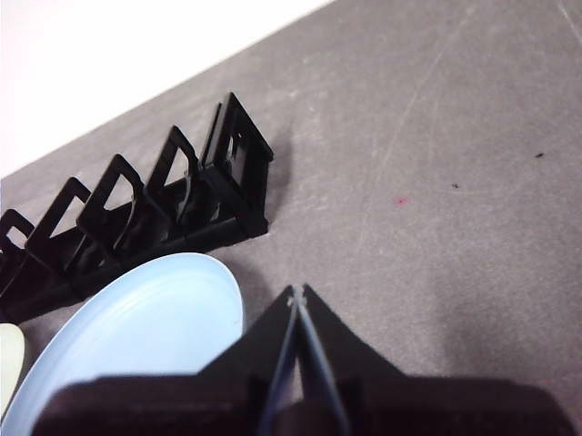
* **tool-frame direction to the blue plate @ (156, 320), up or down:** down
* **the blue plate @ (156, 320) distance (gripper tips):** 21.3 centimeters
